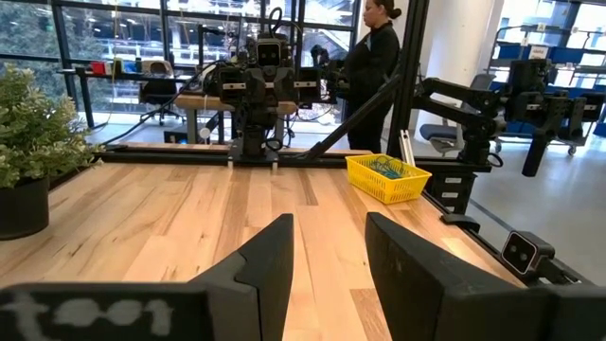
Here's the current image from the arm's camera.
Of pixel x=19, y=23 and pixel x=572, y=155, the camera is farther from pixel x=572, y=155.
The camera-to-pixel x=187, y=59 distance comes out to 3.7 meters.
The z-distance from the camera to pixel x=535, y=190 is 2.8 meters.
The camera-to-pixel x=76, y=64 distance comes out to 3.6 meters.
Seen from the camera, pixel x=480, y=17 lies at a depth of 3.4 meters.
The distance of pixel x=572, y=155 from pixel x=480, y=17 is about 2.3 meters.
